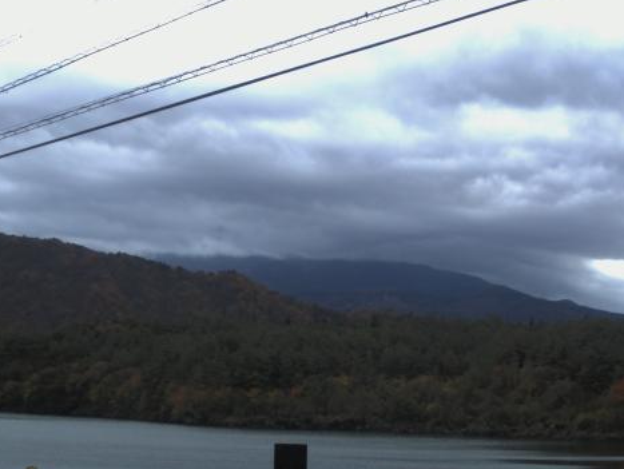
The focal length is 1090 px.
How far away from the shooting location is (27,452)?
73305 mm

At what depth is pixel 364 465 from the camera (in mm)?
67698

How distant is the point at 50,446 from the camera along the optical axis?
79912mm

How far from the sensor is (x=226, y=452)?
79531mm

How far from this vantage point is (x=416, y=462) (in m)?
71.8

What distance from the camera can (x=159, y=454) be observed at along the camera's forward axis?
75523 mm

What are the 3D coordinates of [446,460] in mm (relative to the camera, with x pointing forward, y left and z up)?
(76234, -9482, -15874)

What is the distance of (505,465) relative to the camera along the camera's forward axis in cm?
7279

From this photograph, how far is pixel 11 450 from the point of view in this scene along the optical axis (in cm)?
7486

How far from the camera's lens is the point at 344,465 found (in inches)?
2657
